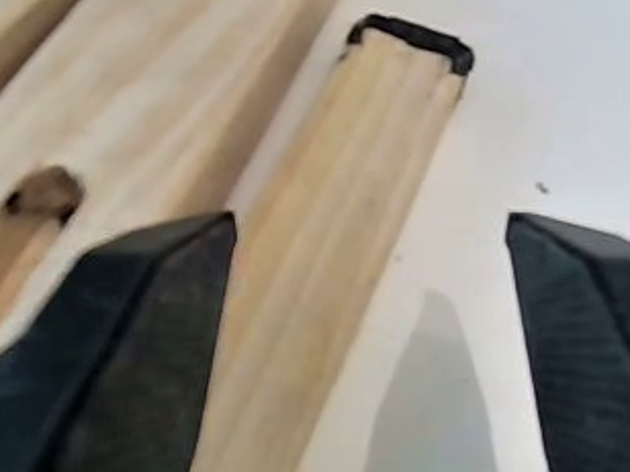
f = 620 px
In this image, the depth of the thin black-tipped crossbar at x=348, y=176 is roughly 120 millimetres.
The estimated distance from pixel x=406, y=444 to the thin black-tipped crossbar at x=348, y=176 is 50 millimetres.
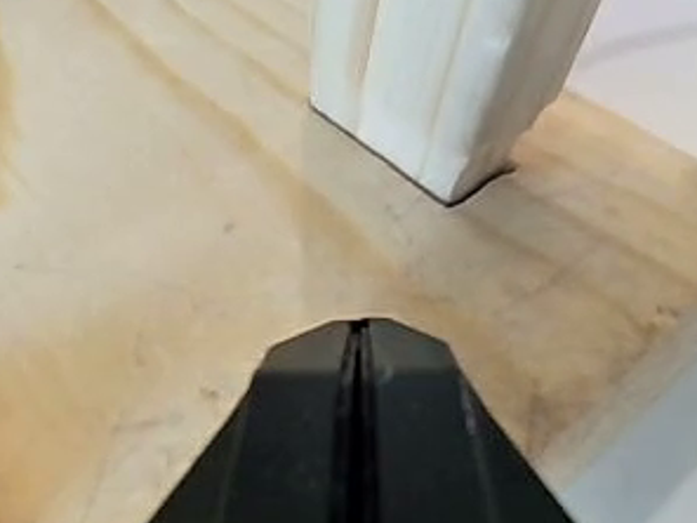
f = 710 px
In this image, the depth of the seat board at x=57, y=151 is roughly 139 millimetres.
The estimated distance from the seat board at x=57, y=151 to pixel x=660, y=159 is 110 millimetres.
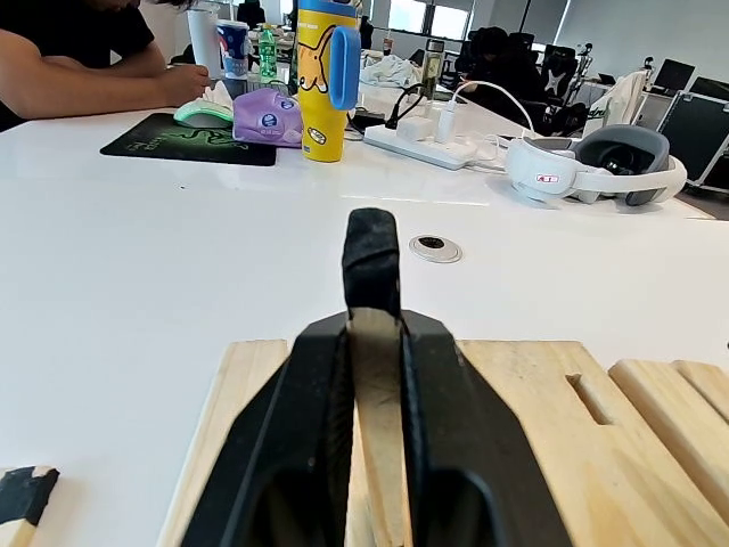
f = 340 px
In this image, the depth of the slim wooden leg at x=379, y=445 is roughly 92 millimetres.
The estimated distance from the slim wooden leg at x=379, y=445 to pixel x=554, y=333 is 248 millimetres.
